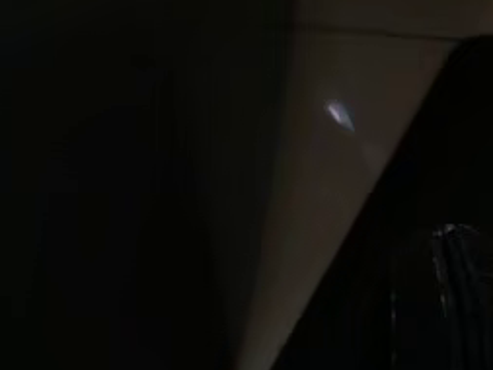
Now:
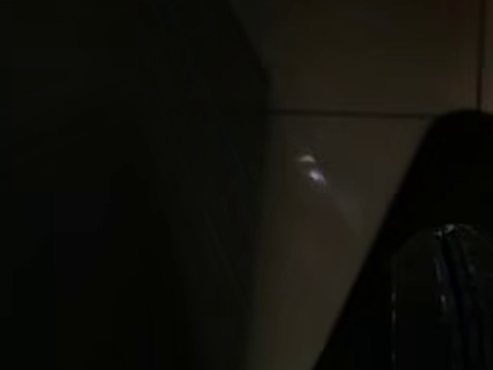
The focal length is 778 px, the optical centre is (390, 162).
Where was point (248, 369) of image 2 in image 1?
[260, 276]
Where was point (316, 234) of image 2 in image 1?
[334, 150]
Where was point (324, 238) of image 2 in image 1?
[341, 154]
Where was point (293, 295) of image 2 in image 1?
[308, 207]
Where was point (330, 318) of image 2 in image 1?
[343, 232]
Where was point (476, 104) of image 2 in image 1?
out of view
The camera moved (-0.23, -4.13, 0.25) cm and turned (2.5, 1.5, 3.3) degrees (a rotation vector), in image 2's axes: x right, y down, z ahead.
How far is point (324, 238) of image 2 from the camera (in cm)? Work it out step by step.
Match in image 1: (341, 154)
Lens distortion: small
Corrected for the turn = (341, 154) rotated by (-2.5, -1.5, -3.3) degrees = (321, 191)
Parallax in y = 191 - 238 = -47 px
Pixels from centre = 191 - 162 = 29 px
Depth = (focal length · move down - pixels from centre · move ahead) / parallax = (778 · (-4.13) - 29 · 0.25) / (-47) = (-3213.14 - 7.25) / (-47) = -3220.39 / (-47) = 68.5 cm
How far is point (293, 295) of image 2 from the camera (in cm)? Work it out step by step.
Match in image 1: (308, 207)
Lens distortion: small
Corrected for the turn = (308, 207) rotated by (-2.5, -1.5, -3.3) degrees = (291, 247)
Parallax in y = 247 - 295 = -48 px
Pixels from centre = 247 - 162 = 85 px
Depth = (focal length · move down - pixels from centre · move ahead) / parallax = (778 · (-4.13) - 85 · 0.25) / (-48) = (-3213.14 - 21.25) / (-48) = -3234.39 / (-48) = 67.4 cm
